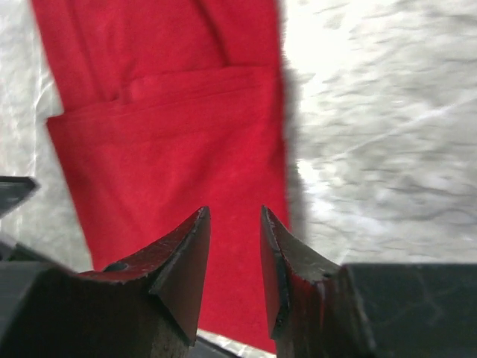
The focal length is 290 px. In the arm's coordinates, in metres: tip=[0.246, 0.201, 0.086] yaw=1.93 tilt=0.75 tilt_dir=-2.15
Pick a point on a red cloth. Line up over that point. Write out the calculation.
Red cloth: pixel (168, 130)
Where the gripper would land: (284, 179)
Offset right in the picture ≈ -0.087 m
Offset up in the picture ≈ 0.030 m
Picture right, in the arm's axes = (cos(yaw), sin(yaw)) = (cos(1.93), sin(1.93)) = (-0.352, 0.936)
Picture up, in the arm's axes = (-sin(yaw), cos(yaw)) = (-0.936, -0.352)
Move = offset right × picture right + offset up × picture up = -0.087 × (-0.352, 0.936) + 0.030 × (-0.936, -0.352) = (0.003, -0.092) m
New position = tip + move = (0.246, 0.201) + (0.003, -0.092) = (0.249, 0.109) m
Distance to move = √(0.003² + (-0.092)²) = 0.092 m
Lined up before moving (within 0.02 m)? 0.092 ≥ 0.02, so no
